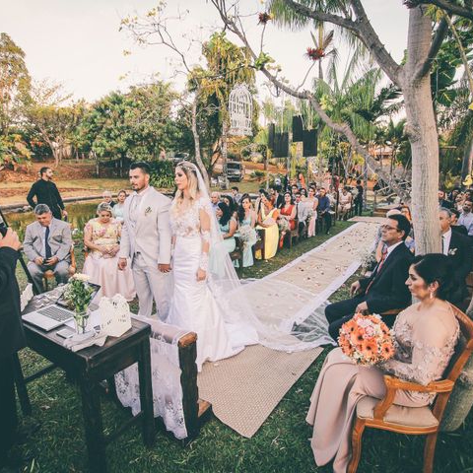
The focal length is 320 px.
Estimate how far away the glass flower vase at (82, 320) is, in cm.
235.4
